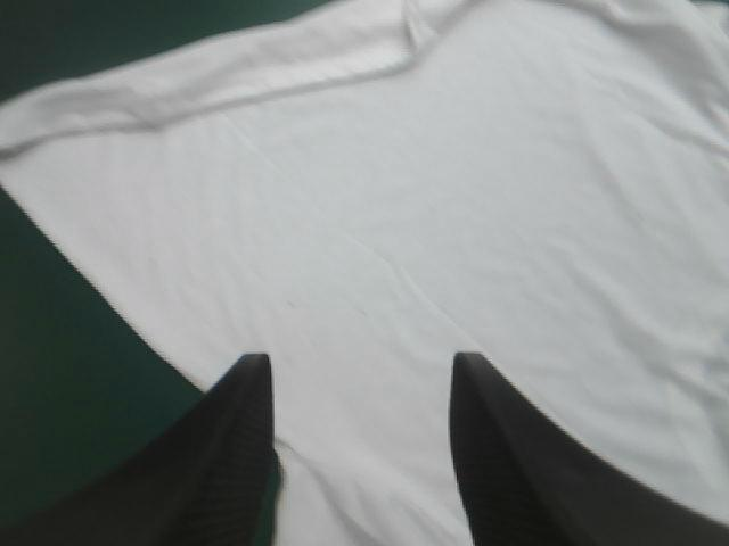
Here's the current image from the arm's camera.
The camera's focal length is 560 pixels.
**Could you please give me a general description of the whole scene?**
A large piece of white fabric, possibly a garment, is spread over a dark green surface. It has some soft wrinkles and folds, and the dark surface shows mainly along the left side and the top left. The view is slightly blurry, with parts of a gripper in the foreground.

**Compute the depth of the white short-sleeved T-shirt at (456, 228) in camera coordinates.**
16.9 in

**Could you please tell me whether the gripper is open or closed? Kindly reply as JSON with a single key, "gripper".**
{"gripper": "open"}

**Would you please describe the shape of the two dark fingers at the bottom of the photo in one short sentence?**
They are wedge-like, tapering towards their blunt tips.

